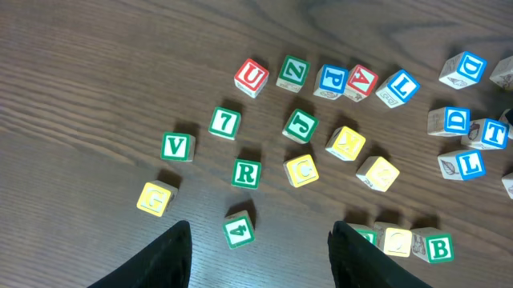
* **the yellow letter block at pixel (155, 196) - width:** 0.032m
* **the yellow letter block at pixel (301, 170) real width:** 0.033m
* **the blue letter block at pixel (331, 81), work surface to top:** 0.031m
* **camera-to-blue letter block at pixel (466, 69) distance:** 0.305m
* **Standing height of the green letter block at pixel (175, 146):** 0.031m
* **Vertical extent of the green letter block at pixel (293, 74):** 0.030m
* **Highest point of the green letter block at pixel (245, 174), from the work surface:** 0.030m
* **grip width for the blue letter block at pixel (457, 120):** 0.029m
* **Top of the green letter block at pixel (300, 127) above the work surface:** 0.030m
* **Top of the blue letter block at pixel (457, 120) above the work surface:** 0.031m
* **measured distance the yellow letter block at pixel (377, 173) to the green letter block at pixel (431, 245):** 0.100m
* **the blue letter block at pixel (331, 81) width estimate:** 0.033m
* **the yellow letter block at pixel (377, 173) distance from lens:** 0.293m
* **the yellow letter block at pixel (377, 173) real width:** 0.038m
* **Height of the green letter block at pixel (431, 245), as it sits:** 0.032m
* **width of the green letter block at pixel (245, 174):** 0.030m
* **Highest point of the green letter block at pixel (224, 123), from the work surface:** 0.030m
